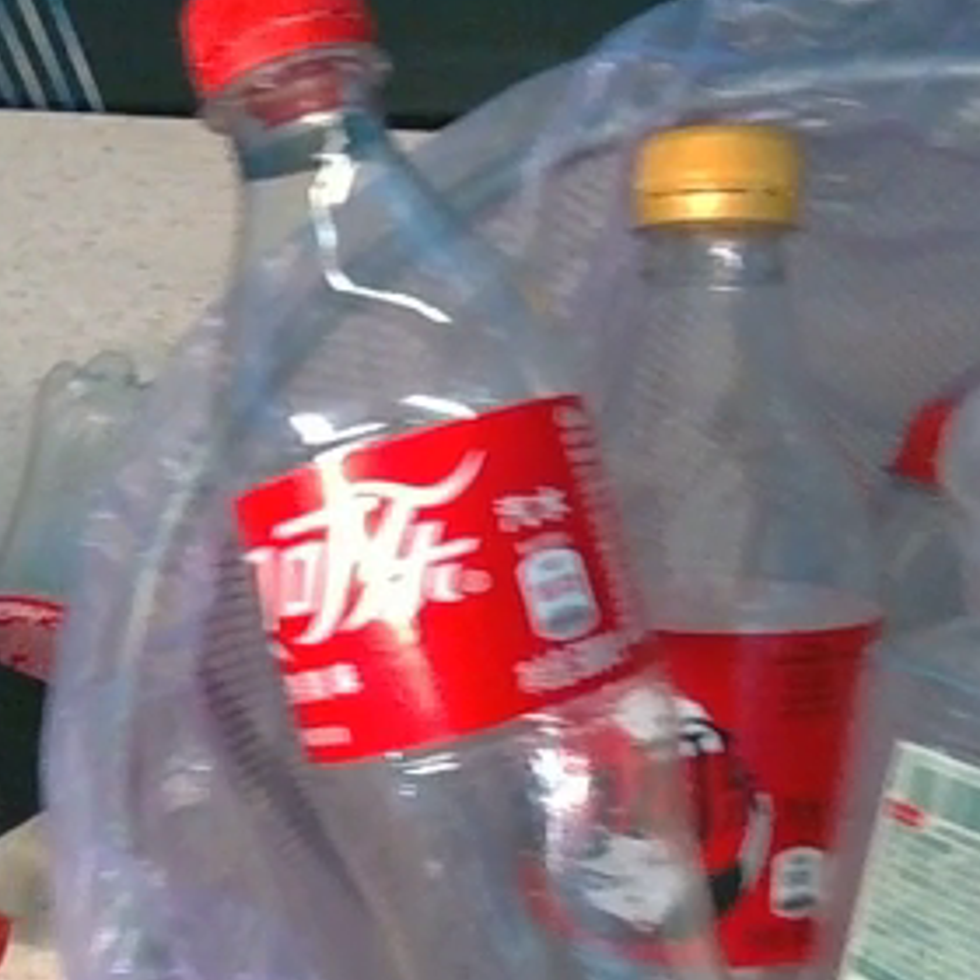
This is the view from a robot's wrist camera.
- If I tell you to grab whichever is farther left in the image, which do you take, the yellow cap at (698, 176) or the red cap at (271, 5)?
A. the red cap
B. the yellow cap
- A
- Turning the picture a quarter turn counterclockwise, is the red cap at (271, 5) then above or below the yellow cap at (698, 176)?
A. below
B. above
- A
